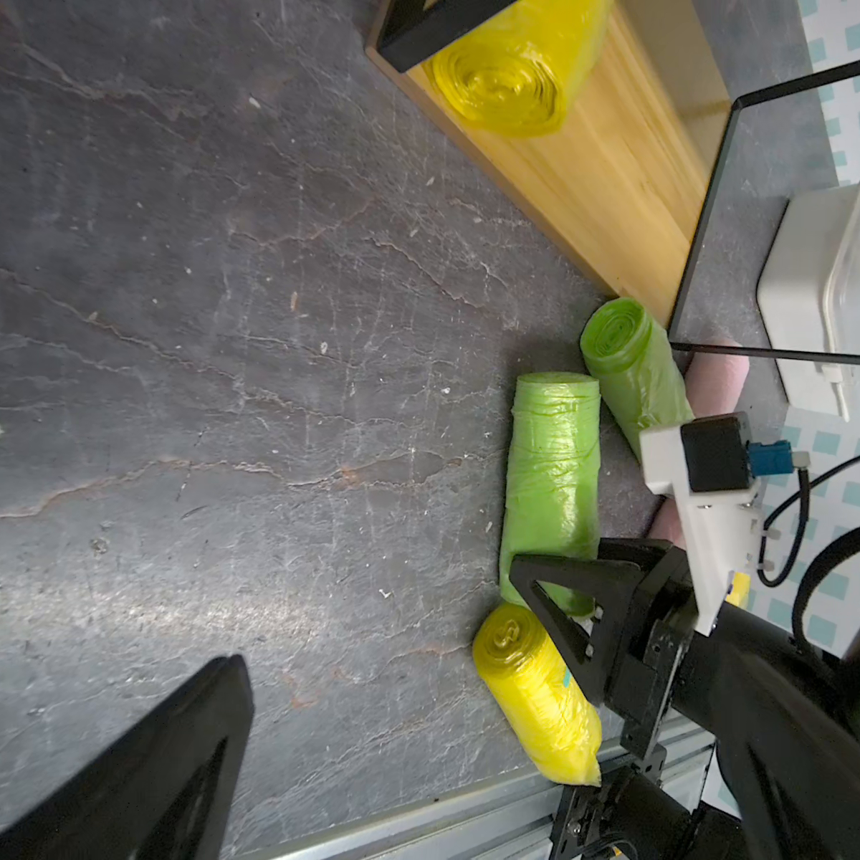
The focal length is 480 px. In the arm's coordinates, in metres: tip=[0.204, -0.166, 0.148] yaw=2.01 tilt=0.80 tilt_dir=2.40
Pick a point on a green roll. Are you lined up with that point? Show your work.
Green roll: pixel (552, 455)
Going straight down, the gripper lands at: (241, 501)
Offset right in the image ≈ 0.147 m
Offset up in the image ≈ -0.002 m
Image right, in the arm's axes = (cos(yaw), sin(yaw)) = (cos(2.01), sin(2.01)) = (-0.425, 0.905)
Image up, in the arm's axes = (-sin(yaw), cos(yaw)) = (-0.905, -0.425)
Move = offset right * image right + offset up * image up = 0.147 * (-0.425, 0.905) + (-0.002) * (-0.905, -0.425) = (-0.061, 0.134) m
Goal = tip + move = (0.204, -0.166) + (-0.061, 0.134) = (0.143, -0.032) m
Length of the move = sqrt((-0.061)^2 + 0.134^2) = 0.147 m
Lined up (within 0.02 m)? 0.147 >= 0.02, so no
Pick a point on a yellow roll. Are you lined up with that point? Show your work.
Yellow roll: pixel (519, 664)
Going straight down, the gripper lands at: (241, 501)
Offset right in the image ≈ 0.127 m
Offset up in the image ≈ -0.114 m
Image right, in the arm's axes = (cos(yaw), sin(yaw)) = (cos(2.01), sin(2.01)) = (-0.425, 0.905)
Image up, in the arm's axes = (-sin(yaw), cos(yaw)) = (-0.905, -0.425)
Move = offset right * image right + offset up * image up = 0.127 * (-0.425, 0.905) + (-0.114) * (-0.905, -0.425) = (0.049, 0.163) m
Goal = tip + move = (0.204, -0.166) + (0.049, 0.163) = (0.253, -0.003) m
Length of the move = sqrt(0.049^2 + 0.163^2) = 0.170 m
Lined up (within 0.02 m)? 0.170 >= 0.02, so no
